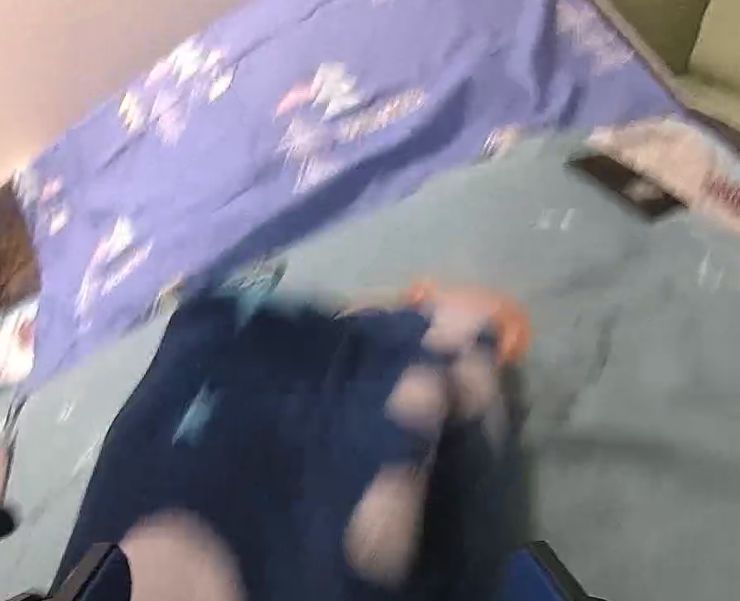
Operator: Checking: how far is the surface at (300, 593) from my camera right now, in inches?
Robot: 5.6
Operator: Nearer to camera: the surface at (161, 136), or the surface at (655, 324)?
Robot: surface at (655, 324)
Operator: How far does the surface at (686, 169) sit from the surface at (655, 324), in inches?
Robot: 12.9
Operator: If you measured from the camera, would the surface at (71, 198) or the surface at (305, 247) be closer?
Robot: surface at (305, 247)
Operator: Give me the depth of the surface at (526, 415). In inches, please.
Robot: 10.2
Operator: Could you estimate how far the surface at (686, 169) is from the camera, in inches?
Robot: 20.0
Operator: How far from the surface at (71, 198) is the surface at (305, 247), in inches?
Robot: 37.8
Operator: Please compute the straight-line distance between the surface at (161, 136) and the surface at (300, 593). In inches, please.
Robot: 47.2
